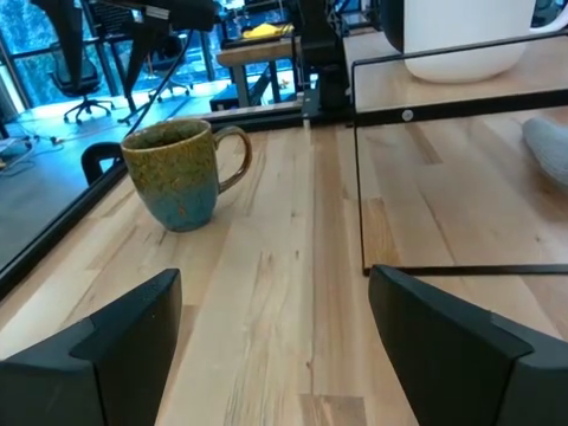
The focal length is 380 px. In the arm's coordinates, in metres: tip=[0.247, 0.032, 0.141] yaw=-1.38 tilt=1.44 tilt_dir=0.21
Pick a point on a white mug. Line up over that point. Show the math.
White mug: at (445, 23)
Where the gripper would land: below the image
Gap right in the image ≈ 0.149 m
Gap up in the image ≈ 0.222 m
Image right, in the arm's axes = (cos(yaw), sin(yaw)) = (cos(-1.38), sin(-1.38)) = (0.190, -0.982)
Image up, in the arm's axes = (-sin(yaw), cos(yaw)) = (0.982, 0.190)
Move = gap right × image right + gap up × image up = 0.149 × (0.190, -0.982) + 0.222 × (0.982, 0.190) = (0.246, -0.104) m
Goal = tip + move = (0.247, 0.032) + (0.246, -0.104) = (0.493, -0.072) m
Distance to move = √(0.246² + (-0.104)²) = 0.267 m
Already lined up (within 0.02 m)? 0.267 ≥ 0.02, so no
